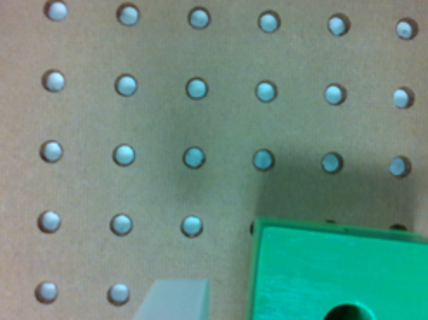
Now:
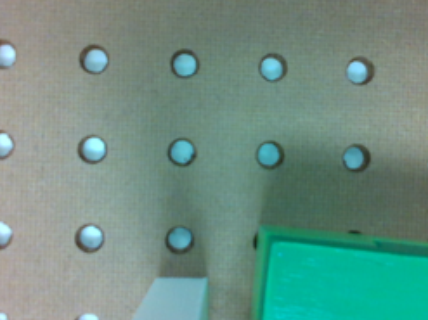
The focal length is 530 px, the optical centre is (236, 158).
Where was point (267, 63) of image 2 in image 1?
[262, 87]
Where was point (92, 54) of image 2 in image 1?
[124, 81]
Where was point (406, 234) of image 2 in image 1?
[371, 223]
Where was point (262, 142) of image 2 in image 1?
[257, 150]
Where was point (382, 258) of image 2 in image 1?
[346, 239]
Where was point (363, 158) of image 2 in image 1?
[337, 163]
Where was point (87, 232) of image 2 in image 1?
[119, 220]
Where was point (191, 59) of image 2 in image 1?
[202, 85]
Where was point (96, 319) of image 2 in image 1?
[125, 288]
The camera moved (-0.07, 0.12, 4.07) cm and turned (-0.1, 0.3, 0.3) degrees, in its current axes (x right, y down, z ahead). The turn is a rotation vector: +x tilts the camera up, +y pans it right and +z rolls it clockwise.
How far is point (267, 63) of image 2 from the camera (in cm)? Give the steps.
Same point in image 1: (262, 87)
Lens distortion: small
With the camera's turn undone = (262, 87) rotated by (0.1, -0.3, -0.3) degrees = (259, 86)
Disparity in y = 86 - 63 = 23 px
Pixels from centre = 86 - 158 = -72 px
Depth = (focal length * move down - pixels from centre * move ahead) / disparity = (530 * 0.12 - (-72) * 4.07) / 23 = (63.6 - (-293.04)) / 23 = 356.64 / 23 = 15.5 cm
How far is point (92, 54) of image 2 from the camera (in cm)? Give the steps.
Same point in image 1: (124, 81)
Lens distortion: small
With the camera's turn undone = (124, 81) rotated by (0.1, -0.3, -0.3) degrees = (121, 81)
Disparity in x = 121 - 92 = 29 px
Pixels from centre = 121 - 236 = -115 px
Depth = (focal length * move right - pixels from centre * move ahead) / disparity = (530 * (-0.07) - (-115) * 4.07) / 29 = (-37.1 - (-468.05)) / 29 = 430.95 / 29 = 14.9 cm
